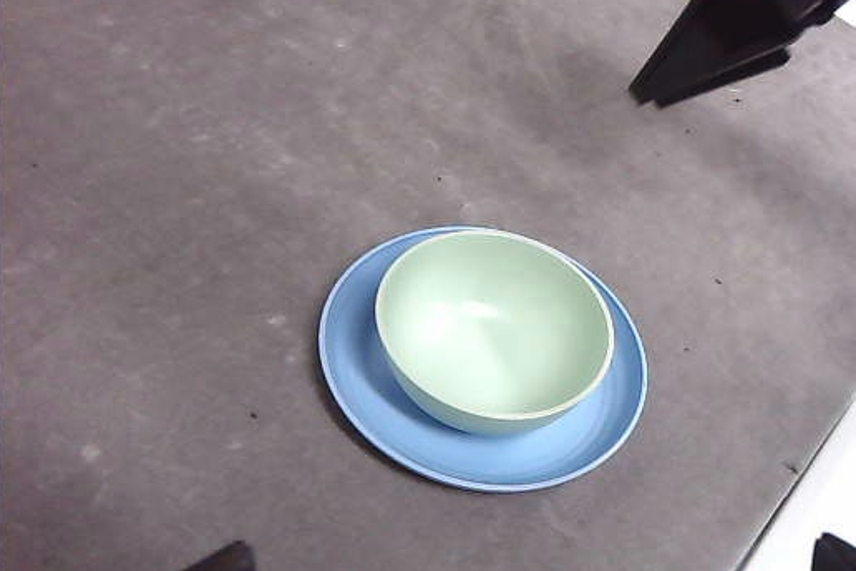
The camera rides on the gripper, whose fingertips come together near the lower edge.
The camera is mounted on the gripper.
Query: Check the distance from my fingertips to the bowl at 495,326. (Unit: cm) Roughly is fine. Leave out the unit.
Result: 37
